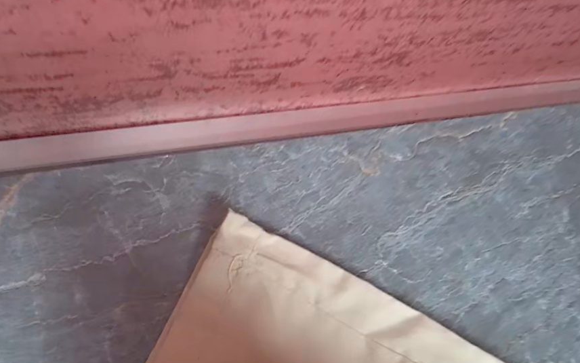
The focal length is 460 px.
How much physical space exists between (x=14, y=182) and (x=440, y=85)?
1.101 ft

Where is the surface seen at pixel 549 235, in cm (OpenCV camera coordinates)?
(17.7, 3.7, 38.8)

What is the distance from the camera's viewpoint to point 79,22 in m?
0.211

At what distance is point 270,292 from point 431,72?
210mm

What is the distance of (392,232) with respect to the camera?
0.340m

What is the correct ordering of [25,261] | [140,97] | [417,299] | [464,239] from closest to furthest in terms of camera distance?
[25,261], [140,97], [417,299], [464,239]

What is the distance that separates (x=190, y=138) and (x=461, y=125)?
0.214 metres

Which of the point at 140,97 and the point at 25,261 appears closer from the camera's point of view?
the point at 25,261

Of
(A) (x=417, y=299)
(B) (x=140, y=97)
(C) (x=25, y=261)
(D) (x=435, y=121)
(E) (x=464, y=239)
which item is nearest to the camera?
(C) (x=25, y=261)

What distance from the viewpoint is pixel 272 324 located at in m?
0.276

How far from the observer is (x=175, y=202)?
0.942 feet

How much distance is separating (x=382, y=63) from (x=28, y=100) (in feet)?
0.793

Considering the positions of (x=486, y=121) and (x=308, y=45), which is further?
(x=486, y=121)

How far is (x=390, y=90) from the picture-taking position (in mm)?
396

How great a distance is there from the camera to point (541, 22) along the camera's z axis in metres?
0.372

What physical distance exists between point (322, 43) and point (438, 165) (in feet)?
0.438

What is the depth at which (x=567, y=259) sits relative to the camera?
38.5cm

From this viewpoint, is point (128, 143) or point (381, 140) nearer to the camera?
point (128, 143)

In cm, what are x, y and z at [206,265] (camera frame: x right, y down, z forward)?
(-5.2, 4.8, 27.5)

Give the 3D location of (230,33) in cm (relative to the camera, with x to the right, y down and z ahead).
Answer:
(-3.5, -7.8, 26.2)

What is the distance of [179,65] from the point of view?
0.891 ft

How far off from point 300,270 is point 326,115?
12.0 centimetres

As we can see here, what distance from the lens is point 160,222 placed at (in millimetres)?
278
